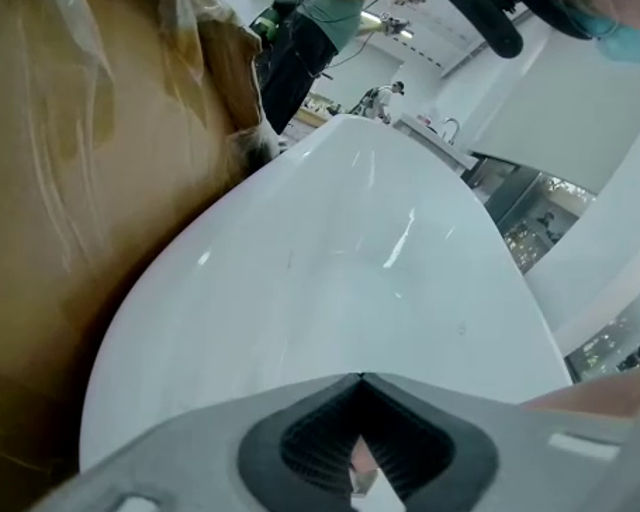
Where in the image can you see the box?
[40,225]

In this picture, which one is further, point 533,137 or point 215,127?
point 533,137

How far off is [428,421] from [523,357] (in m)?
0.48

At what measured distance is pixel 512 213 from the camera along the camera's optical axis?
981 mm

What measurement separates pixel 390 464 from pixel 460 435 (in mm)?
52

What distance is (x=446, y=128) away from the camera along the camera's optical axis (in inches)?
53.03

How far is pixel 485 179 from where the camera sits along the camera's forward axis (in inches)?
55.08

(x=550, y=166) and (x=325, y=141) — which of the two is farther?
(x=550, y=166)

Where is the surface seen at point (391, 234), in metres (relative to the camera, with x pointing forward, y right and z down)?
(0.877, 0.305, -0.098)

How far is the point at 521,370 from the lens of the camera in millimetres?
280

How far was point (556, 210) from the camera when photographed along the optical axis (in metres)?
0.78

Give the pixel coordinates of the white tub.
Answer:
[335, 297]

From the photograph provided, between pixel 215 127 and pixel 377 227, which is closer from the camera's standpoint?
pixel 215 127

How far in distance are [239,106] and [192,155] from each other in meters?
0.08

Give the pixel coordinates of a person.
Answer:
(327, 17)

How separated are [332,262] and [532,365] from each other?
0.71m

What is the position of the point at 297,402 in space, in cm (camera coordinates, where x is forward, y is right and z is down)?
(7.4, -1.1, 5.8)

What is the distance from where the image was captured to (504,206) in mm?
1003

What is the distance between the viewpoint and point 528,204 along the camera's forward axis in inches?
36.02

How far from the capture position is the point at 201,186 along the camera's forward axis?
0.18 meters
